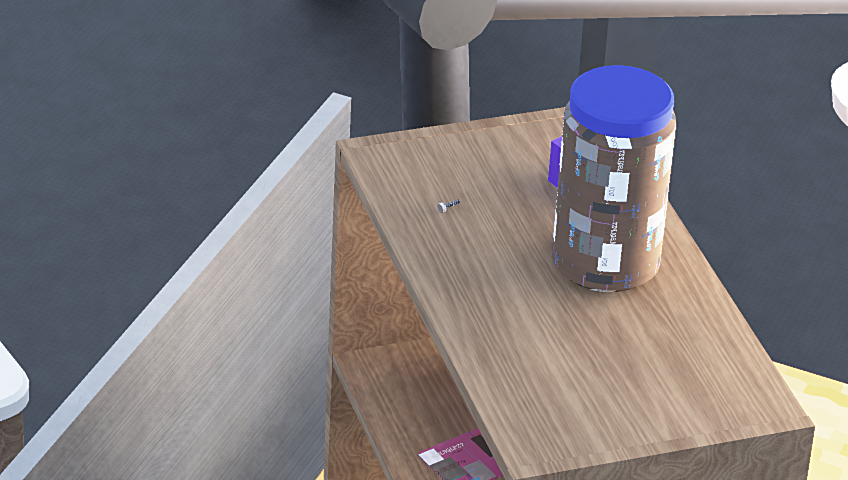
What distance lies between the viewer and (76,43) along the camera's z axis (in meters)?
4.933

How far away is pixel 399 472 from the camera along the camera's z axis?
7.833ft

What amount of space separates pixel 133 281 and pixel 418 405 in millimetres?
2046

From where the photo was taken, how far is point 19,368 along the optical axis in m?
3.564

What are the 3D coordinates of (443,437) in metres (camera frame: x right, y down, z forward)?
(0.015, 0.148, 2.422)

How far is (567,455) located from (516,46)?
9.530 feet

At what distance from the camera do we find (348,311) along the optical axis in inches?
97.54

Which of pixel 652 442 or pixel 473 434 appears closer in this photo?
pixel 652 442

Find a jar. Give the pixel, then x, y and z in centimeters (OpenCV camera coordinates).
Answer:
(614, 178), at (13.0, -4.2, 219.3)

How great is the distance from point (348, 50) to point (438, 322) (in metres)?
2.757

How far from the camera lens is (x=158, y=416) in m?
2.974

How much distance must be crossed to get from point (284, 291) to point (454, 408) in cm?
76.4

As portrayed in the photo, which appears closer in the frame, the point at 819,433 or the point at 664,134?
the point at 664,134

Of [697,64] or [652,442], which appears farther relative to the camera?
[697,64]

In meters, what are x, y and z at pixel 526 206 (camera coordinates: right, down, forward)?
(0.074, -0.024, 2.337)

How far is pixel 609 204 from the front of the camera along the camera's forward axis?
7.239 ft

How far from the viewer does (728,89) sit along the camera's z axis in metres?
4.915

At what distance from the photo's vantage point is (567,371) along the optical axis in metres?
2.184
